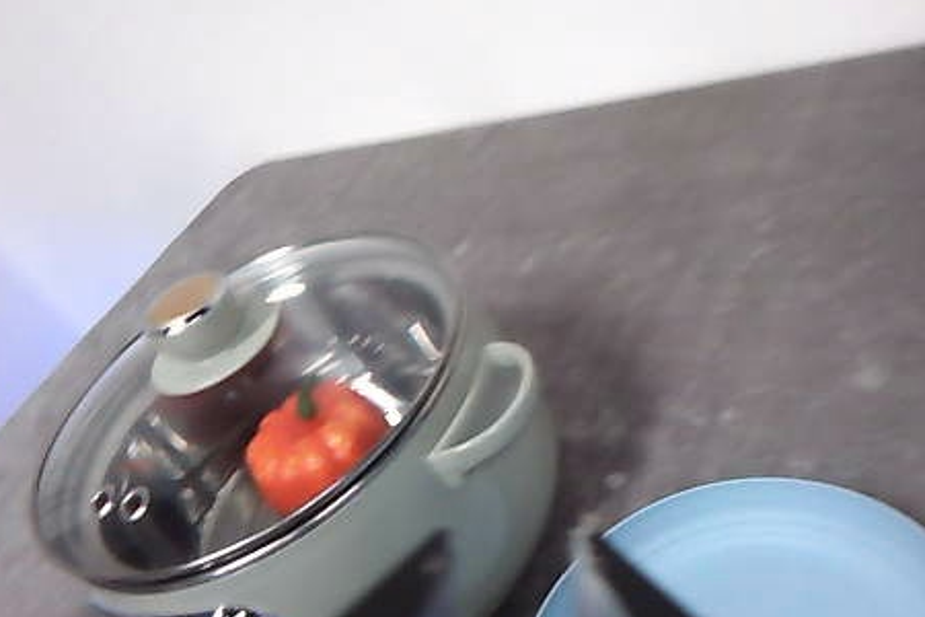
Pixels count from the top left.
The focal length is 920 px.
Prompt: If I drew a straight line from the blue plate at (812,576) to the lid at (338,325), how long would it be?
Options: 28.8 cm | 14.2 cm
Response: 28.8 cm

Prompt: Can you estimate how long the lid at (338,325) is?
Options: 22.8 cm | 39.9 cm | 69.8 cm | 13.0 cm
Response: 22.8 cm

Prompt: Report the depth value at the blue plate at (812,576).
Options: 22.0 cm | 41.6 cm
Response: 41.6 cm

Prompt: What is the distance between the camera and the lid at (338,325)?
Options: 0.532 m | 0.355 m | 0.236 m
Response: 0.532 m

